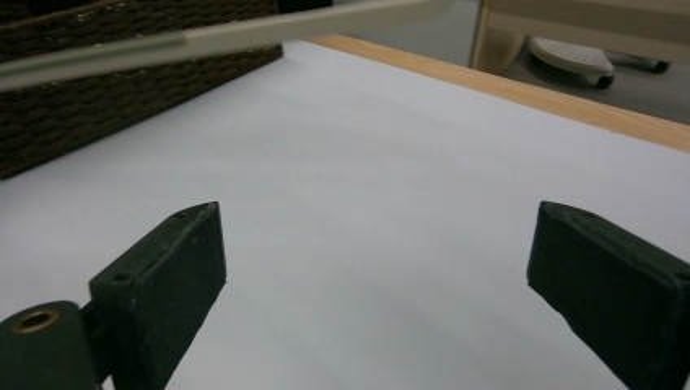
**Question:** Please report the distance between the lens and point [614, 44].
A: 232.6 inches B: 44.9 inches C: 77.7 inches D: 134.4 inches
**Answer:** B: 44.9 inches

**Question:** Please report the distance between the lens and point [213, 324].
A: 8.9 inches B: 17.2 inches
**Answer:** A: 8.9 inches

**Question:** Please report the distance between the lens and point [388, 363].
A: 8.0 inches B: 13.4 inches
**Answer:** A: 8.0 inches

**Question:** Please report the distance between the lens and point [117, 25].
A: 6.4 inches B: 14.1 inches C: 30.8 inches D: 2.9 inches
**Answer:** B: 14.1 inches

